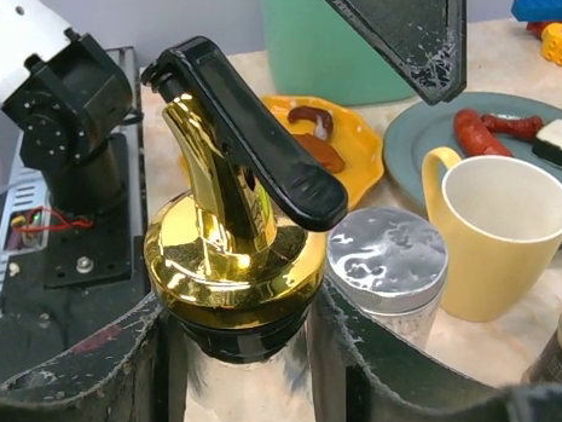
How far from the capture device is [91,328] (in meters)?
0.386

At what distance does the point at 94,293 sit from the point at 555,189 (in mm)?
342

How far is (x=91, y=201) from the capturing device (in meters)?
0.451

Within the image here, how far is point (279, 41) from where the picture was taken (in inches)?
22.27

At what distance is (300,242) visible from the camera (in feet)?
0.336

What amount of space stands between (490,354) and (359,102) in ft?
1.054

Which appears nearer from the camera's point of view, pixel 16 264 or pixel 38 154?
pixel 38 154

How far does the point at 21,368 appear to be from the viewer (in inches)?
14.15

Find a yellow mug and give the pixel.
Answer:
(496, 225)

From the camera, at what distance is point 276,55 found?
0.586m

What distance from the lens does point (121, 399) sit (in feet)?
0.217

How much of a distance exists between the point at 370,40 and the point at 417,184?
1.044 feet

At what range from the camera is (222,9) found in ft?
2.293

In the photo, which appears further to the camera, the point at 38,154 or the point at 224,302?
the point at 38,154

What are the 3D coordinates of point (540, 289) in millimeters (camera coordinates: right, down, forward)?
(202, 61, 411)

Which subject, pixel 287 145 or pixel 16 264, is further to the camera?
pixel 16 264

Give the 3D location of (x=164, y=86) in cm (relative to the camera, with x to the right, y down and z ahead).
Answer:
(-2.0, -2.1, 8.7)

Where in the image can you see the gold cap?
(236, 266)

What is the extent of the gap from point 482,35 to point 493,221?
1.393 ft
